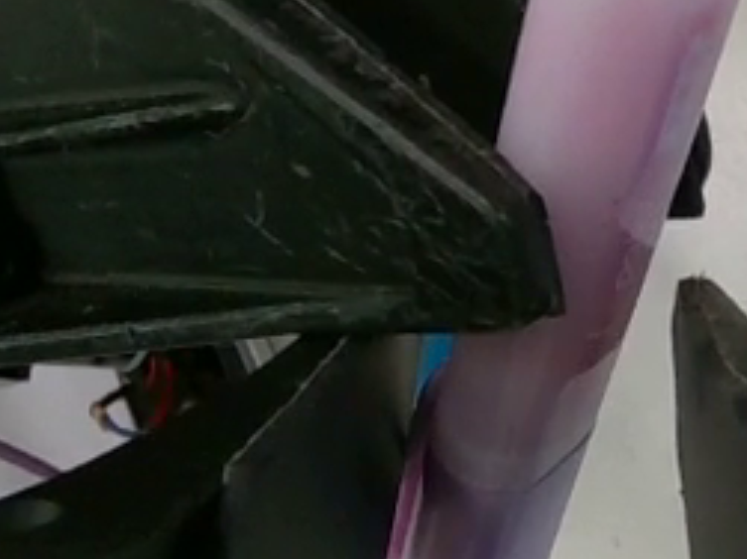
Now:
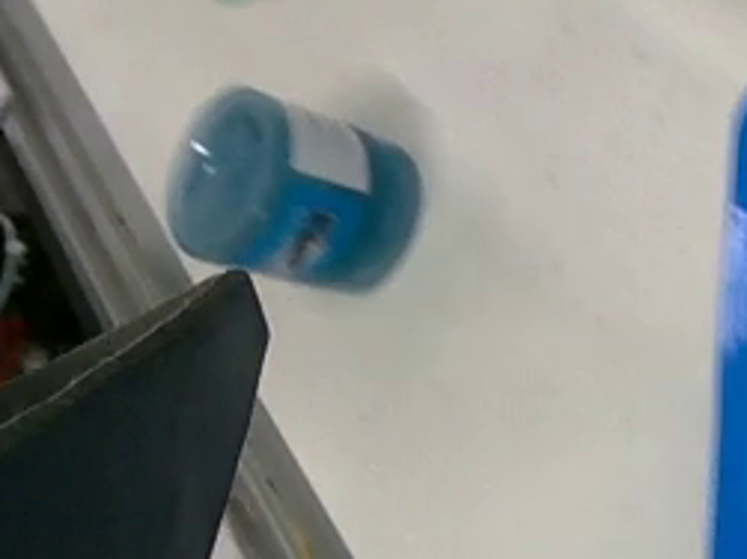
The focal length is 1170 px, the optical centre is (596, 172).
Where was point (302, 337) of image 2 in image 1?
hidden
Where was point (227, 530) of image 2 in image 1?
out of view
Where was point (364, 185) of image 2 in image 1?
hidden
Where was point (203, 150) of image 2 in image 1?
hidden
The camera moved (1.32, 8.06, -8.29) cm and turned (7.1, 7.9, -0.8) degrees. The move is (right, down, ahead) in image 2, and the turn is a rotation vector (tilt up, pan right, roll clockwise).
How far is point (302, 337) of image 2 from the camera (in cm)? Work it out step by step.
In image 1: hidden, so can't triangulate
Depth ≈ 48.0 cm
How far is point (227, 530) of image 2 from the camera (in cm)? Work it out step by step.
In image 1: out of view, so can't triangulate
Depth ≈ 47.2 cm
